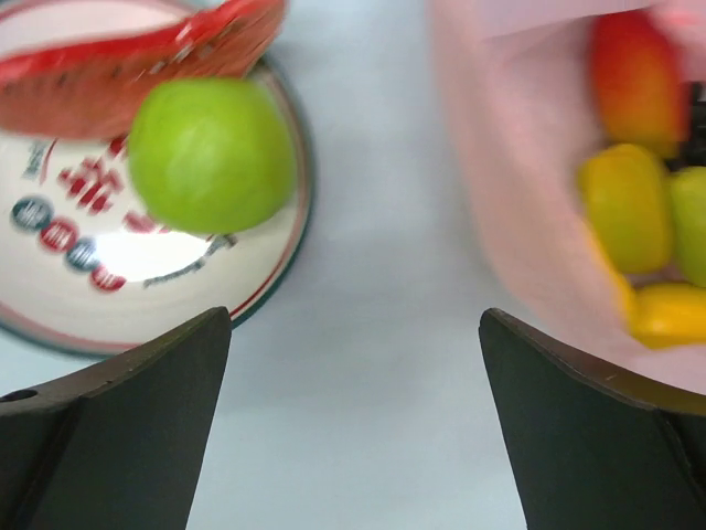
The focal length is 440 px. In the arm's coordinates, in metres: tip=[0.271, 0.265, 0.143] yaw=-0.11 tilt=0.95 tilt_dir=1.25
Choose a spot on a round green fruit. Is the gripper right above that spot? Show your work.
Round green fruit: at (212, 162)
Spot straight below the gripper: (292, 295)
Offset right in the picture ≈ -0.046 m
Offset up in the picture ≈ 0.062 m
Picture right, in the arm's axes = (cos(yaw), sin(yaw)) = (cos(-0.11), sin(-0.11)) = (0.994, -0.110)
Picture up, in the arm's axes = (-sin(yaw), cos(yaw)) = (0.110, 0.994)
Move = offset right × picture right + offset up × picture up = -0.046 × (0.994, -0.110) + 0.062 × (0.110, 0.994) = (-0.039, 0.067) m
Target = tip + move = (0.271, 0.265) + (-0.039, 0.067) = (0.232, 0.332) m
Length of the move = √((-0.039)² + 0.067²) = 0.078 m
Lined up (within 0.02 m)? 0.078 ≥ 0.02, so no
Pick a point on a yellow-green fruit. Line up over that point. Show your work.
Yellow-green fruit: at (623, 179)
Spot straight below the gripper: (292, 295)
Offset right in the picture ≈ 0.212 m
Offset up in the picture ≈ 0.074 m
Picture right, in the arm's axes = (cos(yaw), sin(yaw)) = (cos(-0.11), sin(-0.11)) = (0.994, -0.110)
Picture up, in the arm's axes = (-sin(yaw), cos(yaw)) = (0.110, 0.994)
Move = offset right × picture right + offset up × picture up = 0.212 × (0.994, -0.110) + 0.074 × (0.110, 0.994) = (0.219, 0.050) m
Target = tip + move = (0.271, 0.265) + (0.219, 0.050) = (0.490, 0.315) m
Length of the move = √(0.219² + 0.050²) = 0.225 m
Lined up to begin with (within 0.02 m)? 0.225 ≥ 0.02, so no
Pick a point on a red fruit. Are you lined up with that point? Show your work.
Red fruit: at (641, 93)
Spot straight below the gripper: (292, 295)
Offset right in the picture ≈ 0.231 m
Offset up in the picture ≈ 0.133 m
Picture right, in the arm's axes = (cos(yaw), sin(yaw)) = (cos(-0.11), sin(-0.11)) = (0.994, -0.110)
Picture up, in the arm's axes = (-sin(yaw), cos(yaw)) = (0.110, 0.994)
Move = offset right × picture right + offset up × picture up = 0.231 × (0.994, -0.110) + 0.133 × (0.110, 0.994) = (0.244, 0.107) m
Target = tip + move = (0.271, 0.265) + (0.244, 0.107) = (0.515, 0.372) m
Length of the move = √(0.244² + 0.107²) = 0.266 m
Lined up (within 0.02 m)? 0.266 ≥ 0.02, so no
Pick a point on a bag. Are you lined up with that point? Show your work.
Bag: at (509, 55)
Spot straight below the gripper: (292, 295)
Offset right in the picture ≈ 0.153 m
Offset up in the picture ≈ 0.166 m
Picture right, in the arm's axes = (cos(yaw), sin(yaw)) = (cos(-0.11), sin(-0.11)) = (0.994, -0.110)
Picture up, in the arm's axes = (-sin(yaw), cos(yaw)) = (0.110, 0.994)
Move = offset right × picture right + offset up × picture up = 0.153 × (0.994, -0.110) + 0.166 × (0.110, 0.994) = (0.170, 0.148) m
Target = tip + move = (0.271, 0.265) + (0.170, 0.148) = (0.441, 0.413) m
Length of the move = √(0.170² + 0.148²) = 0.225 m
Lined up (within 0.02 m)? 0.225 ≥ 0.02, so no
